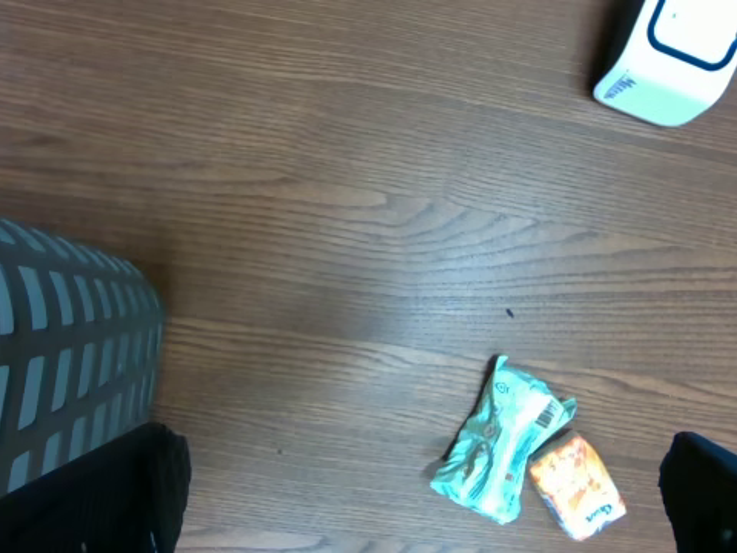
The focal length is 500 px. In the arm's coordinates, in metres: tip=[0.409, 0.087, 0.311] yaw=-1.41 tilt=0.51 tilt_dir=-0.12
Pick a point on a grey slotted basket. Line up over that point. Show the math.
Grey slotted basket: at (51, 354)
Spot straight below the gripper: (361, 330)
Error right in the image ≈ -0.130 m
Error up in the image ≈ 0.006 m, ignoring height (the point only appears below the landing spot because of the viewpoint)
Image right, in the arm's axes = (cos(yaw), sin(yaw)) = (cos(-1.41), sin(-1.41)) = (0.160, -0.987)
Image up, in the arm's axes = (-sin(yaw), cos(yaw)) = (0.987, 0.160)
Move = error right × image right + error up × image up = -0.130 × (0.160, -0.987) + 0.006 × (0.987, 0.160) = (-0.015, 0.129) m
Target = tip + move = (0.409, 0.087) + (-0.015, 0.129) = (0.394, 0.216) m
Distance to move = √((-0.015)² + 0.129²) = 0.130 m
Already lined up (within 0.02 m)? 0.130 ≥ 0.02, so no
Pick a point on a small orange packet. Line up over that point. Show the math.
Small orange packet: at (576, 484)
Spot straight below the gripper: (361, 330)
Error right in the image ≈ 0.172 m
Error up in the image ≈ -0.123 m
Image right, in the arm's axes = (cos(yaw), sin(yaw)) = (cos(-1.41), sin(-1.41)) = (0.160, -0.987)
Image up, in the arm's axes = (-sin(yaw), cos(yaw)) = (0.987, 0.160)
Move = error right × image right + error up × image up = 0.172 × (0.160, -0.987) + (-0.123) × (0.987, 0.160) = (-0.094, -0.189) m
Target = tip + move = (0.409, 0.087) + (-0.094, -0.189) = (0.315, -0.102) m
Distance to move = √((-0.094)² + (-0.189)²) = 0.211 m
Already lined up (within 0.02 m)? 0.211 ≥ 0.02, so no
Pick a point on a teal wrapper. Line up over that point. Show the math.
Teal wrapper: at (499, 438)
Spot straight below the gripper: (361, 330)
Error right in the image ≈ 0.108 m
Error up in the image ≈ -0.083 m
Image right, in the arm's axes = (cos(yaw), sin(yaw)) = (cos(-1.41), sin(-1.41)) = (0.160, -0.987)
Image up, in the arm's axes = (-sin(yaw), cos(yaw)) = (0.987, 0.160)
Move = error right × image right + error up × image up = 0.108 × (0.160, -0.987) + (-0.083) × (0.987, 0.160) = (-0.065, -0.120) m
Target = tip + move = (0.409, 0.087) + (-0.065, -0.120) = (0.344, -0.033) m
Distance to move = √((-0.065)² + (-0.120)²) = 0.136 m
Already lined up (within 0.02 m)? 0.136 ≥ 0.02, so no
